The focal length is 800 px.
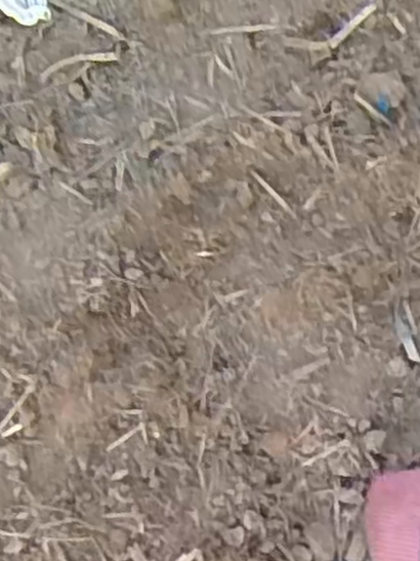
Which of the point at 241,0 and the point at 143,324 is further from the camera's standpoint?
the point at 241,0

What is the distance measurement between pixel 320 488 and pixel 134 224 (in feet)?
0.69

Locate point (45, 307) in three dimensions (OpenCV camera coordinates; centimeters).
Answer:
(-10.6, 1.7, 52.4)

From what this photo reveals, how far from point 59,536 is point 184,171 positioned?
0.808 feet

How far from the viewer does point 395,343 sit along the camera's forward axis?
0.51 m

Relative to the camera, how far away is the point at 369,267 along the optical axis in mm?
509

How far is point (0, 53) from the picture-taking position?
590 mm

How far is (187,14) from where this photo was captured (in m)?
0.58

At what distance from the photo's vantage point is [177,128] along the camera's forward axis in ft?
1.84

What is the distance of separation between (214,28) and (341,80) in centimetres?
10.0

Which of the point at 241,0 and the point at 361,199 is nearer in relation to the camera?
the point at 361,199

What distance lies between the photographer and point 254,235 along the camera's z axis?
53.0 centimetres

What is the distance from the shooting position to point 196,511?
0.48 m

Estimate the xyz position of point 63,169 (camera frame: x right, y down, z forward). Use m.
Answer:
(-0.102, -0.077, 0.563)

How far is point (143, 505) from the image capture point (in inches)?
18.94

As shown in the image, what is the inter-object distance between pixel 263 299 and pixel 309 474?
113 millimetres

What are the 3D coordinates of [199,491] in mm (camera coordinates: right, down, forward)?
(-6, 128, 484)

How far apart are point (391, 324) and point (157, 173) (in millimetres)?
186

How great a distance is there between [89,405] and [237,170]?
0.611 ft

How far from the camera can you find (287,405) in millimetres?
499
